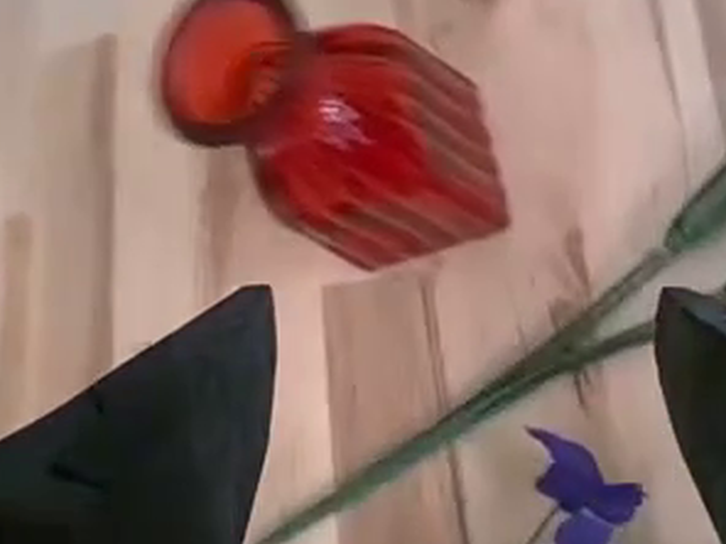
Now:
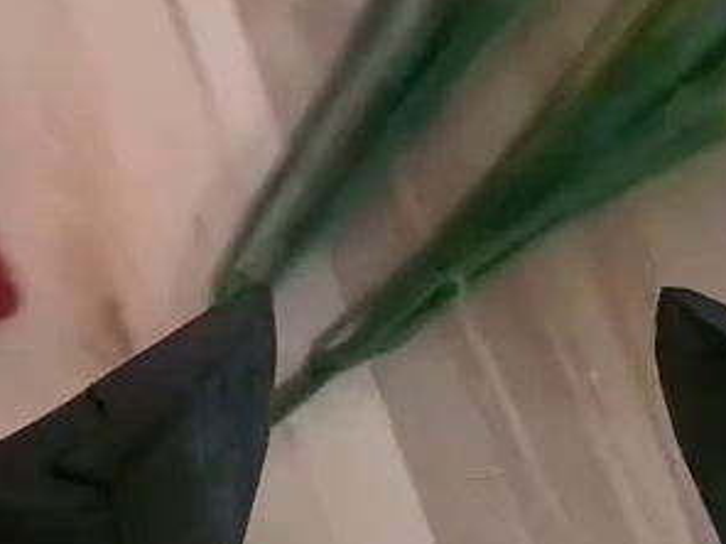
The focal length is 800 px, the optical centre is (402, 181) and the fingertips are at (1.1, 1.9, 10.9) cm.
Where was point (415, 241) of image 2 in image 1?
out of view
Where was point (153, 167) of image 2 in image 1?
[626, 154]
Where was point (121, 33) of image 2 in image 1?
[624, 70]
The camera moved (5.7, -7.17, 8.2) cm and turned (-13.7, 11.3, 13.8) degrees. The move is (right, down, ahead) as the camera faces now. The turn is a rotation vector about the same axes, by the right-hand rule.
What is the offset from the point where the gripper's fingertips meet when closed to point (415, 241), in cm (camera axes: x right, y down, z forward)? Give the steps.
In image 1: out of view, so can't triangulate
Depth ≈ 14.1 cm
Right of the camera = (x − centre x) × depth ÷ focal length = (415 − 402) × 14.1 ÷ 800 = 0.2 cm
Down from the camera = (y − centre y) × depth ÷ focal length = (241 − 181) × 14.1 ÷ 800 = 1.1 cm
From the fingertips = (right, down, depth) − fingertips = (0.2, 1.1, 14.1) − (1.1, 1.9, 10.9) = (-0.9, -0.8, 3.2) cm
Between the fingers? no
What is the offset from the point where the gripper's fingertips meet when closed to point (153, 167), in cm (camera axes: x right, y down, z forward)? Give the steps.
In image 1: (626, 154)
Lens distortion: small
Corrected for the turn = (626, 154) rotated by (13.7, -11.3, -13.8) degrees = (433, -73)
Disparity in x = 433 − 153 = 280 px
Pixels from centre = 433 − 402 = 31 px
Depth = (focal length × move right − pixels from centre × move ahead) ÷ disparity = (800 × 5.7 − 31 × 8.2) ÷ 280 = (4560 − 254.2) ÷ 280 = 4305.8 ÷ 280 = 15.4 cm
Right of the camera = (x − centre x) × depth ÷ focal length = (153 − 402) × 15.4 ÷ 800 = -4.8 cm
Down from the camera = (y − centre y) × depth ÷ focal length = (167 − 181) × 15.4 ÷ 800 = -0.3 cm
From the fingertips = (right, down, depth) − fingertips = (-4.8, -0.3, 15.4) − (1.1, 1.9, 10.9) = (-5.9, -2.2, 4.5) cm
Between the fingers? no
